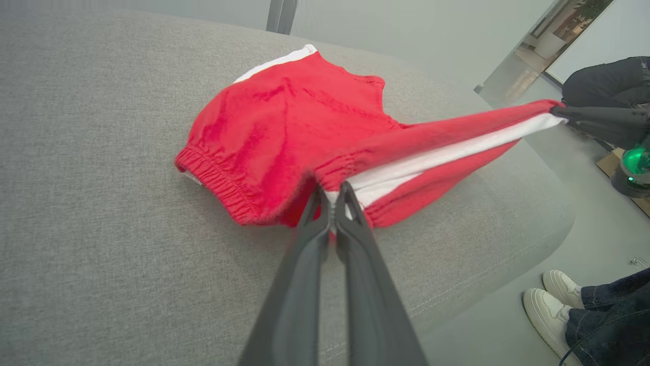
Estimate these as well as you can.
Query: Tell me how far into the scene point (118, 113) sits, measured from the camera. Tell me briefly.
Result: 8.5 inches or so.
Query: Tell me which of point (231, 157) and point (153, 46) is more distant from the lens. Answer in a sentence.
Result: Point (153, 46) is further away.
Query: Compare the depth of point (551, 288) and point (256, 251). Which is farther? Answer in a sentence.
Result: Point (551, 288) is farther.
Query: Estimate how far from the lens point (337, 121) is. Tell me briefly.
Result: About 11.8 inches from the camera.
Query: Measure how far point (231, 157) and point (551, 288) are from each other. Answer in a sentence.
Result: That's roughly 42.2 inches.
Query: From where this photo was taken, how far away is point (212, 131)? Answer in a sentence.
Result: The depth is 8.3 inches.
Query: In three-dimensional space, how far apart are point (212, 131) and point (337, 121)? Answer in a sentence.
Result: It comes to 5.8 inches.
